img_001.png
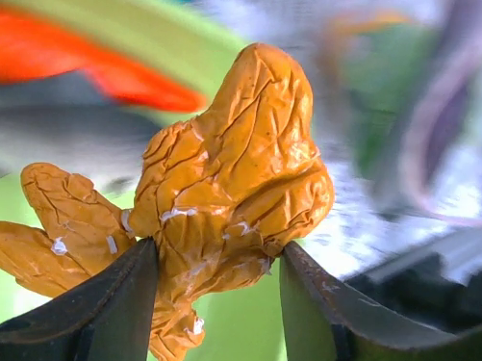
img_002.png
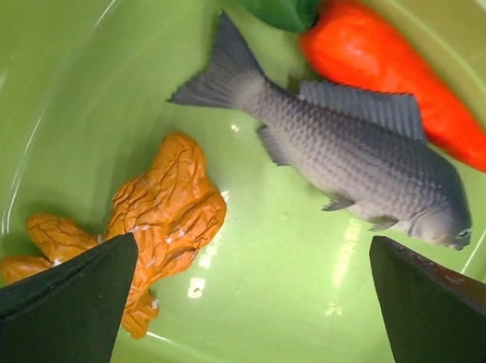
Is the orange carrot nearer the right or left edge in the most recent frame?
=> right
